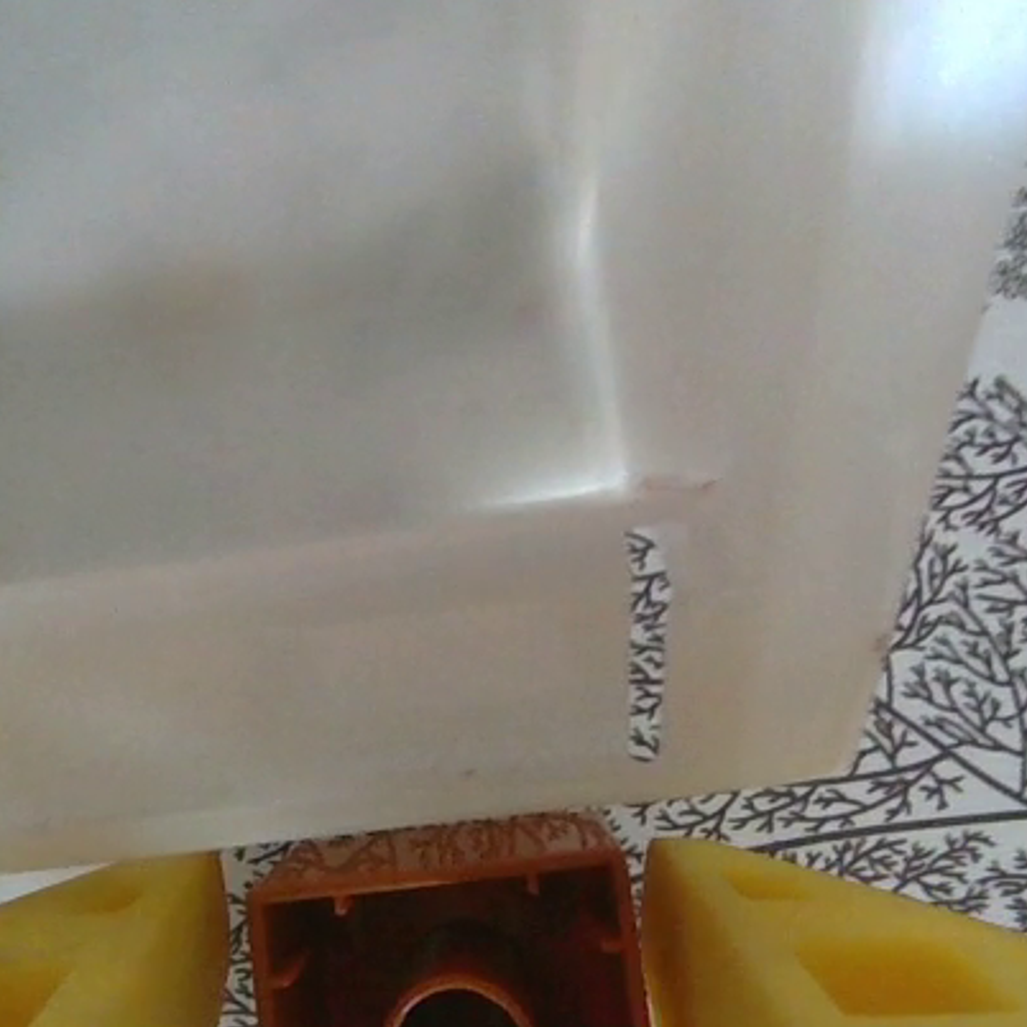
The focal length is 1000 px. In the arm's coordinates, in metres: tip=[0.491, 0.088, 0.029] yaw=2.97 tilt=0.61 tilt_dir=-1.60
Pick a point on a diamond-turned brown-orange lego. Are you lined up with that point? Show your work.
Diamond-turned brown-orange lego: at (448, 972)
Where the gripper would land, going straight down: (436, 892)
Gap right in the image ≈ 0.002 m
Gap up in the image ≈ -0.003 m
Image right, in the arm's axes = (cos(yaw), sin(yaw)) = (cos(2.97), sin(2.97)) = (-0.985, 0.171)
Image up, in the arm's axes = (-sin(yaw), cos(yaw)) = (-0.171, -0.985)
Move = gap right × image right + gap up × image up = 0.002 × (-0.985, 0.171) + (-0.003) × (-0.171, -0.985) = (-0.001, 0.003) m
Target = tip + move = (0.491, 0.088) + (-0.001, 0.003) = (0.490, 0.091) m
Distance to move = √((-0.001)² + 0.003²) = 0.003 m
Lined up (within 0.02 m)? 0.003 < 0.02, so yes
